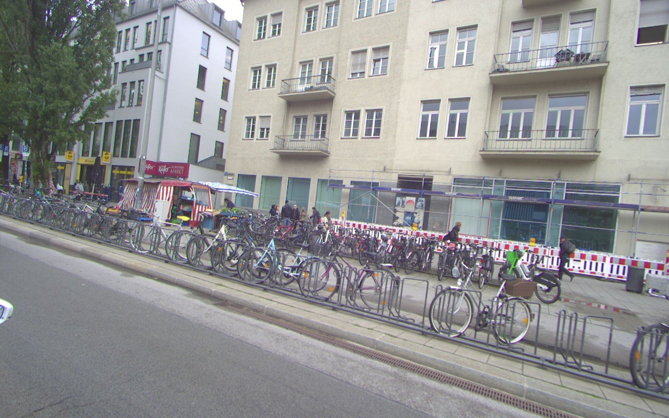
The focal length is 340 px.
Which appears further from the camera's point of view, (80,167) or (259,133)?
(80,167)

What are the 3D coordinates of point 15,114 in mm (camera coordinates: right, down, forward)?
(-19352, -6014, 20766)

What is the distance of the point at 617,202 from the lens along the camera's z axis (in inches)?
609

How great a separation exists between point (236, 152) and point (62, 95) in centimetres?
1131

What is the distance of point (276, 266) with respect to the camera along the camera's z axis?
6.54 metres

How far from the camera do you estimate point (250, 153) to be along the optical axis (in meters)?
27.3

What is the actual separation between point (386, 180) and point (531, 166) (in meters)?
7.80

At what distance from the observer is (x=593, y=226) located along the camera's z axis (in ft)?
51.8

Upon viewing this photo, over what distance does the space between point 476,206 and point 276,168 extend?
14244 millimetres

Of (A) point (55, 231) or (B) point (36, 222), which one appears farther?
(B) point (36, 222)

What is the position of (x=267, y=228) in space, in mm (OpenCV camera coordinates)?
(-2606, 381, 13144)

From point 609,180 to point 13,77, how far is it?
39.3m

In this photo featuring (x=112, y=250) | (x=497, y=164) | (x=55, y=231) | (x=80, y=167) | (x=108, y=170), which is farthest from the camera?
(x=80, y=167)

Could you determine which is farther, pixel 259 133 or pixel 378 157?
pixel 259 133

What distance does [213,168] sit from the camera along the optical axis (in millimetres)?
33781

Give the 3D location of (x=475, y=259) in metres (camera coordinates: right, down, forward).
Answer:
(4.26, 1.21, 10.50)

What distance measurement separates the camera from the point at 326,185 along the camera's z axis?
23.7m

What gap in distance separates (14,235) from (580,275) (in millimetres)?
20379

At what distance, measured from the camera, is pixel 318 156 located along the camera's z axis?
78.4 feet

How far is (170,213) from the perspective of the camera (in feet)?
56.0

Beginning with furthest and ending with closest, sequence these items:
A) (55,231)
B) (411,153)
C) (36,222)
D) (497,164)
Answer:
(411,153) > (497,164) > (36,222) > (55,231)

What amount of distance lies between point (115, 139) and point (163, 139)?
211 inches

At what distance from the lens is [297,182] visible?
25.3 metres
